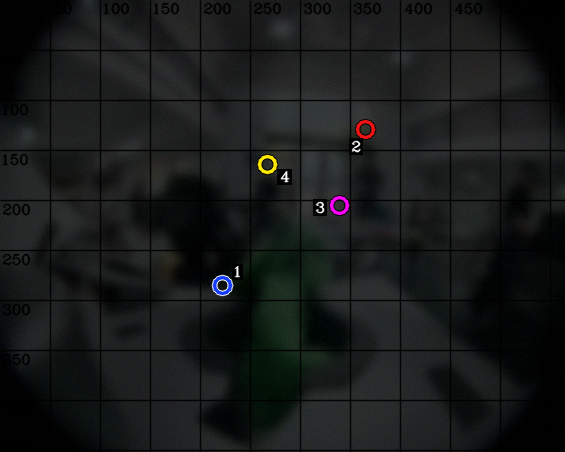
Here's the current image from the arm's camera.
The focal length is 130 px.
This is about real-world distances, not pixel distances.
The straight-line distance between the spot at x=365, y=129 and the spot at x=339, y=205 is 2.66 meters.
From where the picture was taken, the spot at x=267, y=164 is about 3.66 meters away.
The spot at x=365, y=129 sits 3.27 meters from the camera.
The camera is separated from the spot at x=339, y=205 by 3.85 meters.
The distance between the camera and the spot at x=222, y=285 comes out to 0.76 meters.
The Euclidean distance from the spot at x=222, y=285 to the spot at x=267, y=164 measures 3.59 meters.
